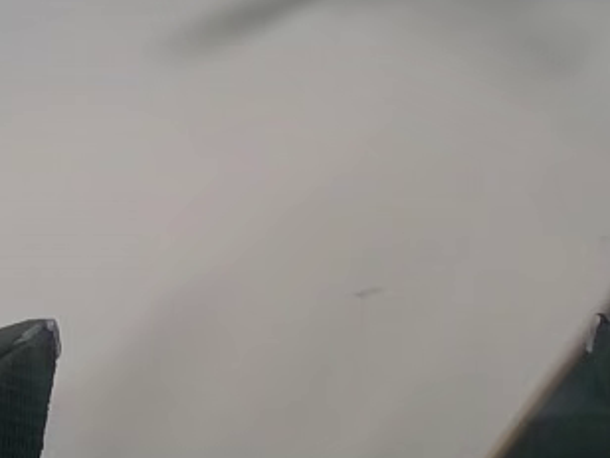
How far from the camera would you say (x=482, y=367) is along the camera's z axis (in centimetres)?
19.1

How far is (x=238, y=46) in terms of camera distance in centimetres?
23.8

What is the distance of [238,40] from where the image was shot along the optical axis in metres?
0.240

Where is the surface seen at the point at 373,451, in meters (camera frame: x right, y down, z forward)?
(0.015, 0.048, 0.168)

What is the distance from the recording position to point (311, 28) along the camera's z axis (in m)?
0.253

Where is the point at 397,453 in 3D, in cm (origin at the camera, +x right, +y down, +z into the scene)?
(2.0, 4.9, 17.0)

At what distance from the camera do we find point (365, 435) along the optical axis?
0.556 feet

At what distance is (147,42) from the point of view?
0.228m

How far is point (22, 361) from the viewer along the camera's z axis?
3.42 inches

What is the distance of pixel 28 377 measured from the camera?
8.9 centimetres

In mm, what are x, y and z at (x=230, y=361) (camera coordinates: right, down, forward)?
(-16, 29, 168)

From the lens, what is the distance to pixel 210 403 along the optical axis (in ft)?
0.524
